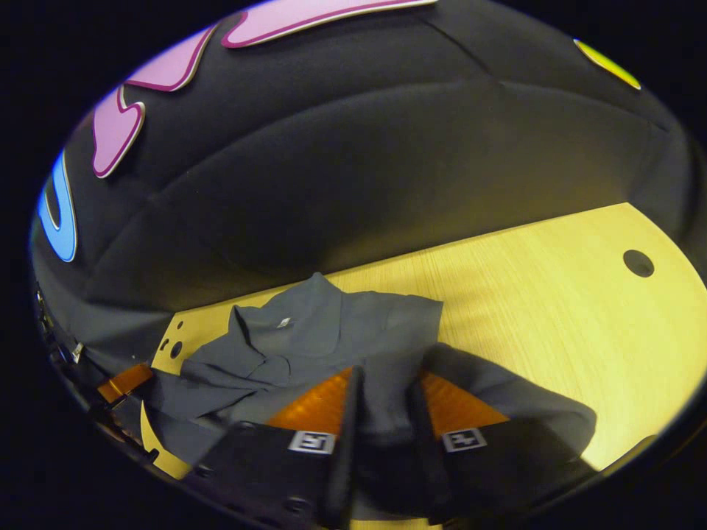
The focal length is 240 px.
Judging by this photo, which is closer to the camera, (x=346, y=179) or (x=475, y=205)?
(x=346, y=179)

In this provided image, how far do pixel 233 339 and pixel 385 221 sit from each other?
0.983 ft

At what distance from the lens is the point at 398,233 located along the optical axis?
0.282m

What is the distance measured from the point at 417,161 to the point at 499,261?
0.174 meters

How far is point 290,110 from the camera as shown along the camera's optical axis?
13.8cm

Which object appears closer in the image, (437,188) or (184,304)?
(437,188)

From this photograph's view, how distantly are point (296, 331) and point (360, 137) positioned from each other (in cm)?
25.8

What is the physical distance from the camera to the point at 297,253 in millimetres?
302

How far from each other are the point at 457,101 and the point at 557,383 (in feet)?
0.917

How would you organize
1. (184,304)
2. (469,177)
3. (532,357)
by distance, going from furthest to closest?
(184,304), (469,177), (532,357)

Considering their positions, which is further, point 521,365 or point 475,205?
point 475,205

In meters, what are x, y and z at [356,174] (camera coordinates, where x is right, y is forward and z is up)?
(0.002, 0.200, 0.093)

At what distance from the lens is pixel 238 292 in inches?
15.53

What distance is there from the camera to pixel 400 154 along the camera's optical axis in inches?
7.12

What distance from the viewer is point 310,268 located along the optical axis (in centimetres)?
33.5

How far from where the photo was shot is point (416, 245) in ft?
1.003

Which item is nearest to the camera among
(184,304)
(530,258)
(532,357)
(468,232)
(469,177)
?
(532,357)

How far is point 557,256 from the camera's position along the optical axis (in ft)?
0.702

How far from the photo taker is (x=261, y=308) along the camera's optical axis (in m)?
0.350

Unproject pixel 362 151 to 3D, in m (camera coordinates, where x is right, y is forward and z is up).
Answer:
(0.006, 0.177, 0.108)

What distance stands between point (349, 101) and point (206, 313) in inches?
20.52

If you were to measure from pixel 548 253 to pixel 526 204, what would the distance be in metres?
0.078

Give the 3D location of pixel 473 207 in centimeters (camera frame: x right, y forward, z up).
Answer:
(13.8, 24.2, 7.8)
